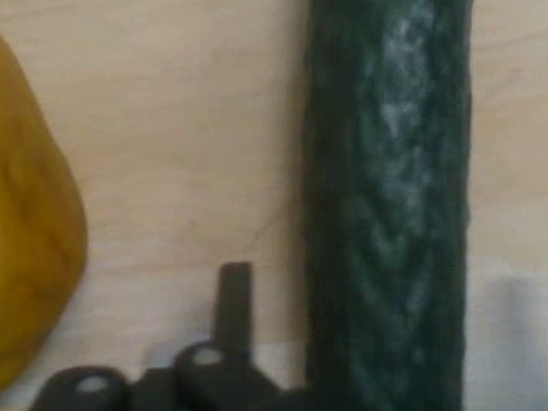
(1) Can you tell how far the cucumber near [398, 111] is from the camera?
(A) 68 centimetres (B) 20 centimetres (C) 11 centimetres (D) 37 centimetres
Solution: B
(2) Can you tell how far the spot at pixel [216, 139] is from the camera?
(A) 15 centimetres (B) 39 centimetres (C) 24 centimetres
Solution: C
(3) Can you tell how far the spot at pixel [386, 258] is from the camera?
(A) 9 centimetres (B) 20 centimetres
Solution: B
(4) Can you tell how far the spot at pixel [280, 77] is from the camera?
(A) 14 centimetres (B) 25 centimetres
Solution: B
